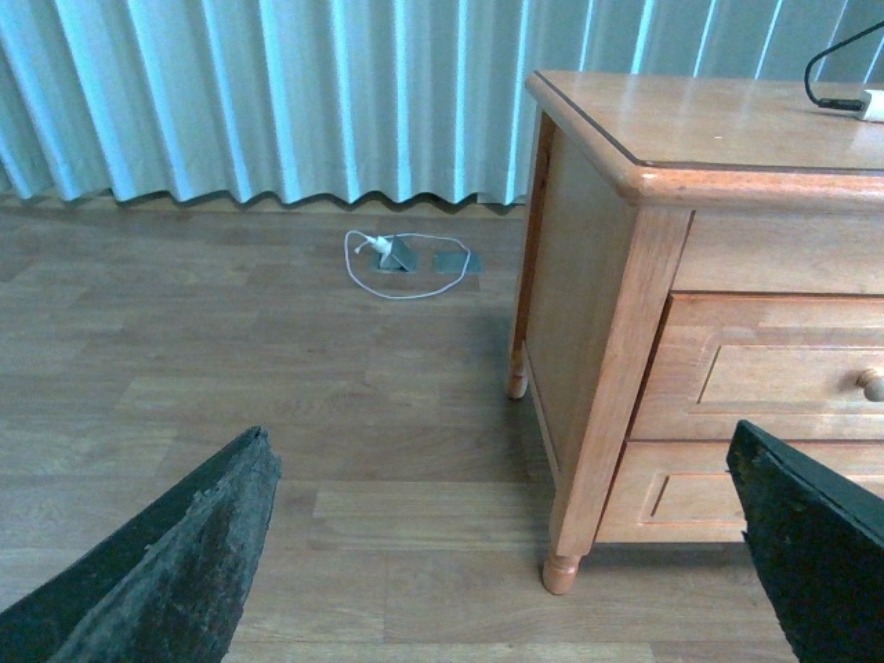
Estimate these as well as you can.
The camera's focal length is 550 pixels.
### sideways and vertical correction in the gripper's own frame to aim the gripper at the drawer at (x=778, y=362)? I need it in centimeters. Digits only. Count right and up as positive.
(26.1, -16.5)

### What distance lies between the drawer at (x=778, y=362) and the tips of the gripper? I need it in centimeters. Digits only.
42.4

